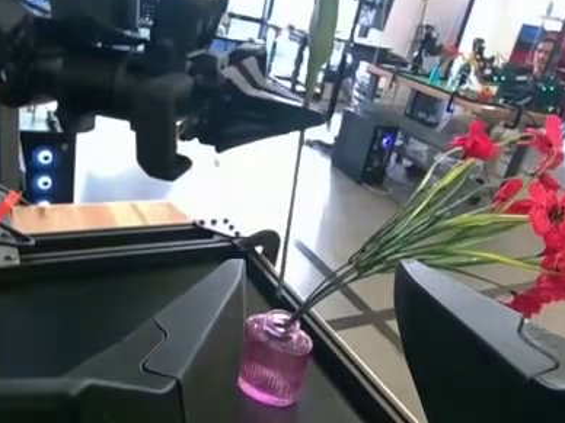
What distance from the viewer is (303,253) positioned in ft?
8.07

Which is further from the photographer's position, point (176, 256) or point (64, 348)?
point (176, 256)

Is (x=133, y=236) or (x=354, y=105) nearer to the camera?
(x=133, y=236)

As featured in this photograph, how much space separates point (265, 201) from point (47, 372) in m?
2.52

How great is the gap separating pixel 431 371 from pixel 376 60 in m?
3.90

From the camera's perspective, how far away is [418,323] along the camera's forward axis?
3.60 inches

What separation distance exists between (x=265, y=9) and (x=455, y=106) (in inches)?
84.08

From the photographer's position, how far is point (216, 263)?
2.127 ft

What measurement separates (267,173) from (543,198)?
3097 mm

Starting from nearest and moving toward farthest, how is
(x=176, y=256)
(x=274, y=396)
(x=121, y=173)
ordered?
(x=274, y=396) → (x=176, y=256) → (x=121, y=173)

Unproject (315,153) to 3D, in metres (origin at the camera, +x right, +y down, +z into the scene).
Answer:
(0.282, -0.503, 4.056)

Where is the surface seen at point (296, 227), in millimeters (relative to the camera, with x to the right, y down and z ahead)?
(80, 90, 2720)

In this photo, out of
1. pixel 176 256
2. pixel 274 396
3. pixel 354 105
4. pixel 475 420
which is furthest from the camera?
pixel 354 105

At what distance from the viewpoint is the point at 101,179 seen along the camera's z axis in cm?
265.8

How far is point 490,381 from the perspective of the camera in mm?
68

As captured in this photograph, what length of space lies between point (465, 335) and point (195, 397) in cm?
4.2

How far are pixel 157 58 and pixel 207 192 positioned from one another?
255.3 cm

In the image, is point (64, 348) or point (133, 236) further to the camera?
point (133, 236)

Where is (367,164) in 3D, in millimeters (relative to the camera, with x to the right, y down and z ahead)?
(634, -349, 3508)

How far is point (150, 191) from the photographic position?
2.66 metres

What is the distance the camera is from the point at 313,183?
3404 mm

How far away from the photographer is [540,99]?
10.445 feet

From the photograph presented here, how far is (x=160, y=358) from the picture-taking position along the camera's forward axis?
0.06 meters
